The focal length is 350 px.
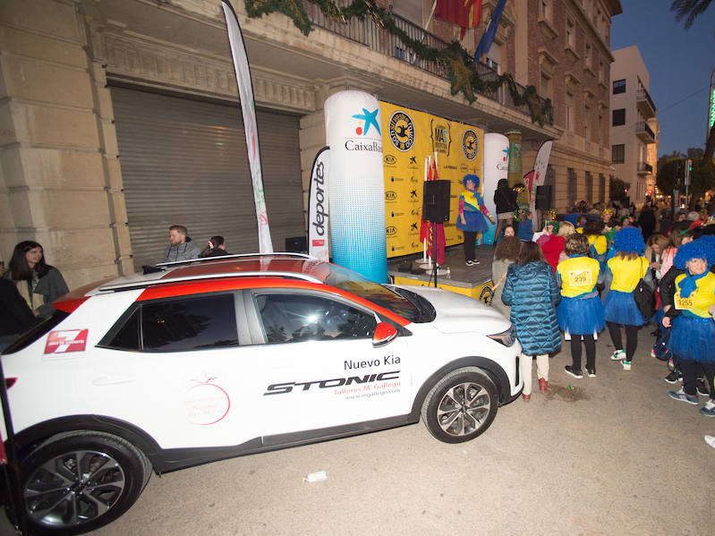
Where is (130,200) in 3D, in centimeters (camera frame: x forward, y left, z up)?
(752, 468, 139)

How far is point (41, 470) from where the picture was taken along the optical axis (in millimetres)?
2498

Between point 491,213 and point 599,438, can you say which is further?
point 491,213

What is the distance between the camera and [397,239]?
9.54 meters

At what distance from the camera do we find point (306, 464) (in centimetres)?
325

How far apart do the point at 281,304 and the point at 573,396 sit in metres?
3.61

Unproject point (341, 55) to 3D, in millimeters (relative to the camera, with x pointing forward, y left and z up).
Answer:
(8478, 372, 5091)

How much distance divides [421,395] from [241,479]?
1.74m

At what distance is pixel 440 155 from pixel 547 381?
307 inches

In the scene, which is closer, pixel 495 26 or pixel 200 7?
pixel 200 7

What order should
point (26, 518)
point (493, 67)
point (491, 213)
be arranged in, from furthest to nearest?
point (493, 67) → point (491, 213) → point (26, 518)

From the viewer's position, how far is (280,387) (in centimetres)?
277

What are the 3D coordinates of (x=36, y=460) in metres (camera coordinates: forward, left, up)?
(2.45, 2.13, -1.28)

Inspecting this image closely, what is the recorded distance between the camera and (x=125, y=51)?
6.95 meters

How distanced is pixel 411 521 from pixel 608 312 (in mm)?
3926

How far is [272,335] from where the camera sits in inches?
113

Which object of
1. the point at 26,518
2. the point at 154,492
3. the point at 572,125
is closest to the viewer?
the point at 26,518

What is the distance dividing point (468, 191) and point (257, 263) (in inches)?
244

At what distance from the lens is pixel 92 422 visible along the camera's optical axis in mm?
2520

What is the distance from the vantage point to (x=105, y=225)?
625cm

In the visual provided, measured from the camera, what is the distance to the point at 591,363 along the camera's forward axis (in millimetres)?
4527

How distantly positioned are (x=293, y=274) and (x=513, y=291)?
2.55 meters
